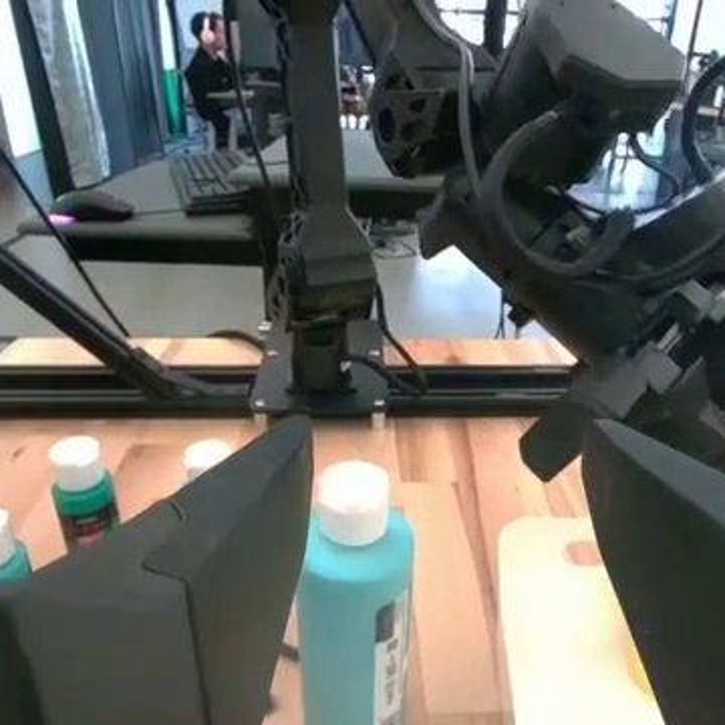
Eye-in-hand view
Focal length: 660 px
how far is the teal bottle at [83, 492] off the gripper centerline, left or right?
Left: 0.194 m
how far is the white cap at [355, 480] off the gripper centerline, left or right?
Left: 0.027 m
Teleop check — nudging the hand 0.5 m forward, would it still be short of the teal bottle at [83, 492]? Reply YES or NO.
NO
